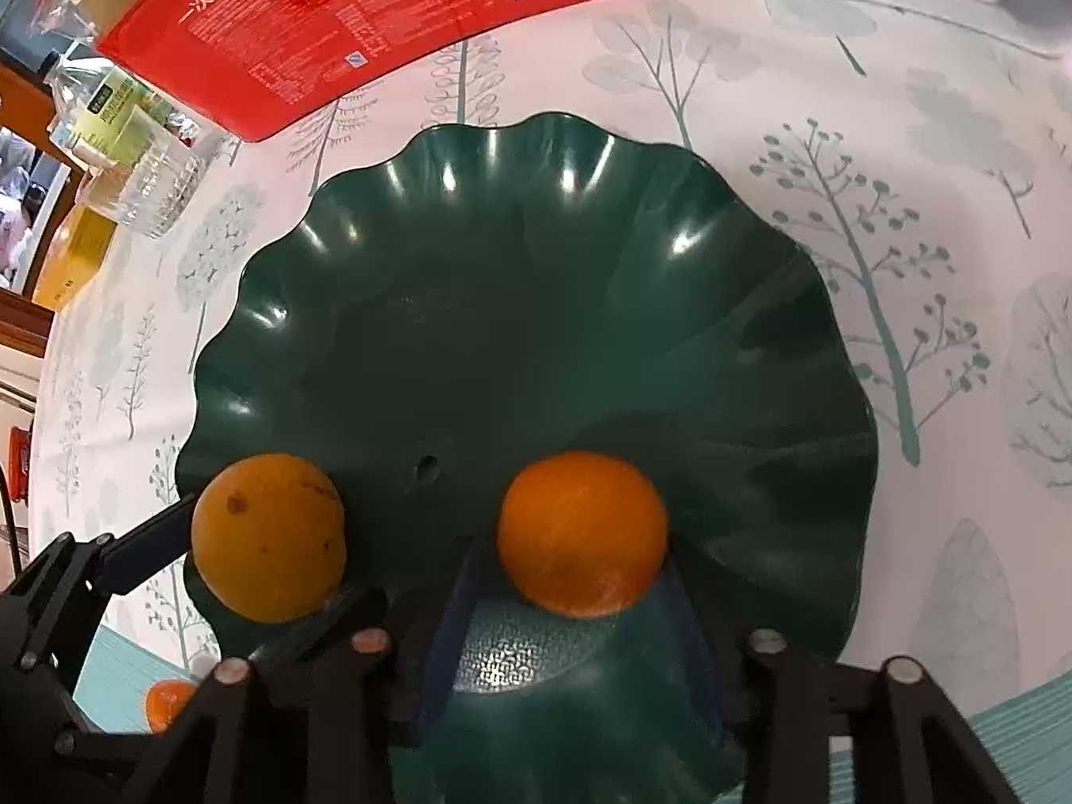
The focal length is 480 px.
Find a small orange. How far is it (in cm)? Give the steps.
Location: (580, 518)
Endpoints: (500, 514), (663, 555)
Span in pixels = √((663 - 500)² + (555 - 514)²) = 168 px
Physical span ≈ 3.8 cm
Distance from the camera = focal length × physical span / span in pixels = 480 × 3.8 / 168 = 10.9 cm
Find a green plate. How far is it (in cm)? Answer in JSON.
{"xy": [479, 304], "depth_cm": 15.2}
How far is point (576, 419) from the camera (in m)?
0.138
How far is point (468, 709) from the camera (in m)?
0.132
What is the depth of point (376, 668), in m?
0.068
